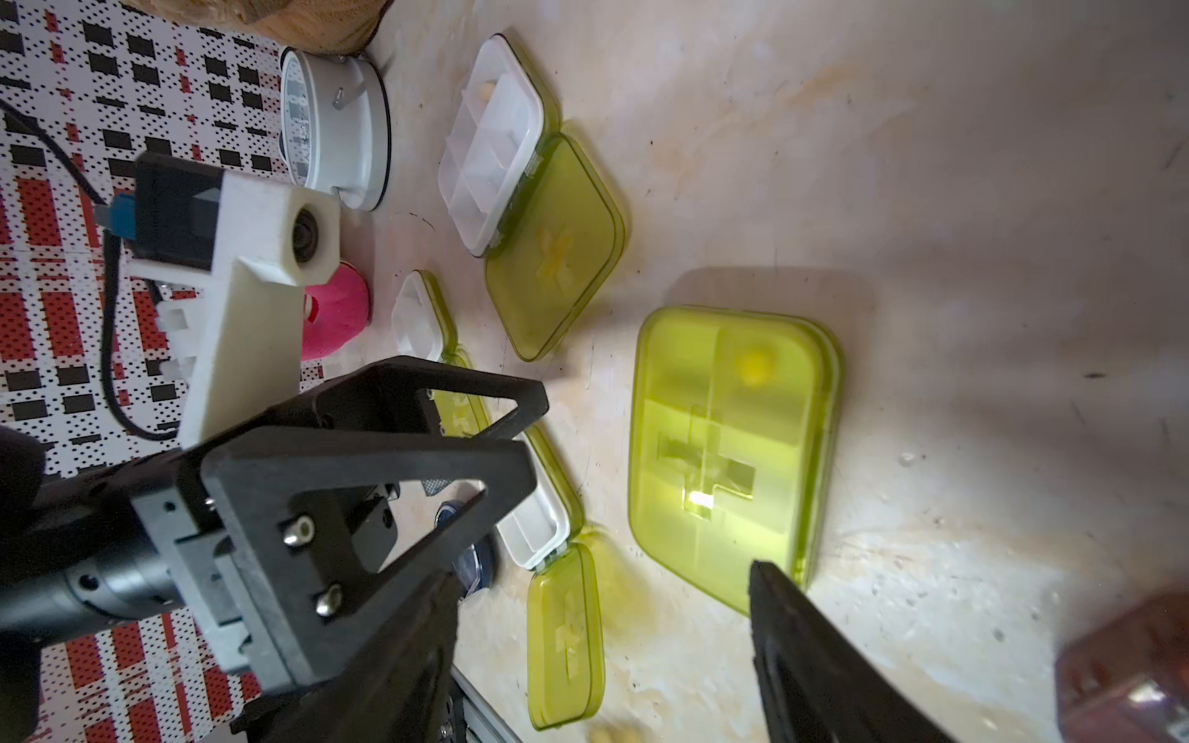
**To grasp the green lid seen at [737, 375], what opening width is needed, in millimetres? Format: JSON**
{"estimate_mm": 71}

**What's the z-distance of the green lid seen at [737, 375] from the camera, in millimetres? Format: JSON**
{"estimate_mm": 136}

